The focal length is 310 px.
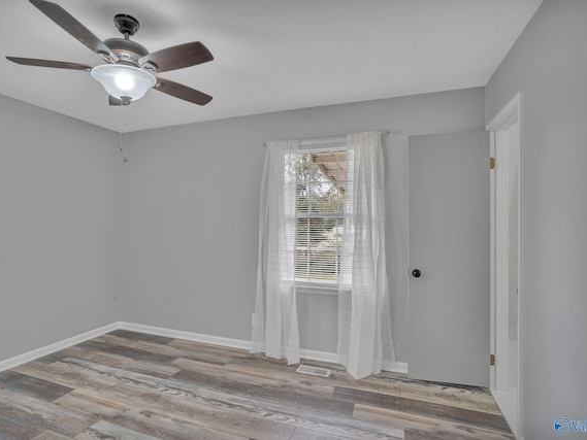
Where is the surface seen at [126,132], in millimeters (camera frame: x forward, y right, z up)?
(4155, -2246, 1177)

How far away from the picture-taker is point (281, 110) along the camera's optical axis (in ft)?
11.2

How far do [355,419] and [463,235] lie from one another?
1.70m

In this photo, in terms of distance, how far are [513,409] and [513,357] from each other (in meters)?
0.42

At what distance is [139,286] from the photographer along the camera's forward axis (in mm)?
4035

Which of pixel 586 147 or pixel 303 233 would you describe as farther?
pixel 303 233

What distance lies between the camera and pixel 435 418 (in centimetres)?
227

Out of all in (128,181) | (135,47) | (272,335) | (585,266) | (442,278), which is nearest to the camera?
(585,266)

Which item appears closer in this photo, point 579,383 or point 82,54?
point 579,383

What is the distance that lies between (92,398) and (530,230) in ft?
11.0

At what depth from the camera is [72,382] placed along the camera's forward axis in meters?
2.71

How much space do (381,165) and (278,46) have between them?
1425mm

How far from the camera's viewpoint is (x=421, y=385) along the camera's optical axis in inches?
108

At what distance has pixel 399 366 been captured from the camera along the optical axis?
2978 millimetres

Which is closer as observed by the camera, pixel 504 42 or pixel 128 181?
pixel 504 42

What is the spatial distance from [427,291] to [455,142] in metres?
1.31

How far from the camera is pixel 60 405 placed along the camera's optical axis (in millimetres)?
2388

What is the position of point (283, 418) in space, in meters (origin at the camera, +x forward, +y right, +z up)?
(2.27, -0.08, -1.45)

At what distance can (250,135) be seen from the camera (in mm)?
3533

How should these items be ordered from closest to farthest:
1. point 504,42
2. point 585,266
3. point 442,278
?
1. point 585,266
2. point 504,42
3. point 442,278

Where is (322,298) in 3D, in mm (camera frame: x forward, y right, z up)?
(3242, 297, -810)

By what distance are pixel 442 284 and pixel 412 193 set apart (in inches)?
33.1

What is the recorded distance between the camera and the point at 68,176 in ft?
11.5
